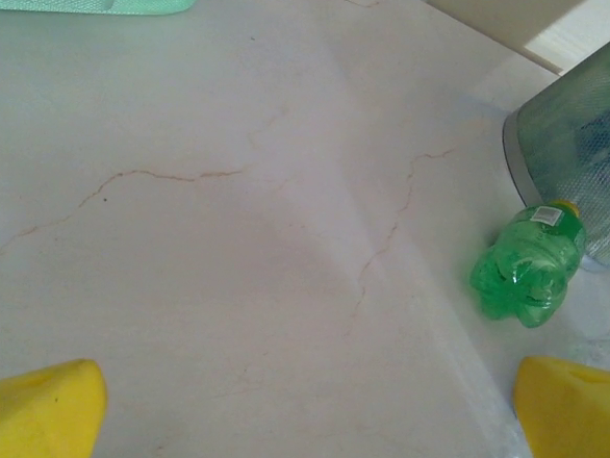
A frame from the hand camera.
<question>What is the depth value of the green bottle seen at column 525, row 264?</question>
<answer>28.2 centimeters.</answer>
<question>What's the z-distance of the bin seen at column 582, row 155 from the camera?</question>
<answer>37.9 centimeters.</answer>
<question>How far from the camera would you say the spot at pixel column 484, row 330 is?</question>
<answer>The spot at pixel column 484, row 330 sits about 31.0 centimeters away.</answer>
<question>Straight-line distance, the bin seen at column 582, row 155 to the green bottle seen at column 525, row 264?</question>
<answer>17.1 centimeters</answer>
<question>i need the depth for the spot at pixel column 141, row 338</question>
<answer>Roughly 18.2 centimeters from the viewpoint.</answer>
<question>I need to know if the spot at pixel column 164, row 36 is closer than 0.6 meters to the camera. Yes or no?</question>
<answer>Yes.</answer>
